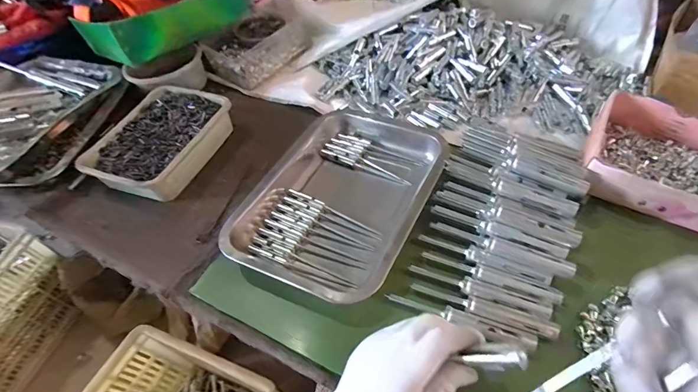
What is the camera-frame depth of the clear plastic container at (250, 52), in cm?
61.6
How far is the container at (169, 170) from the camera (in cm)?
51.2
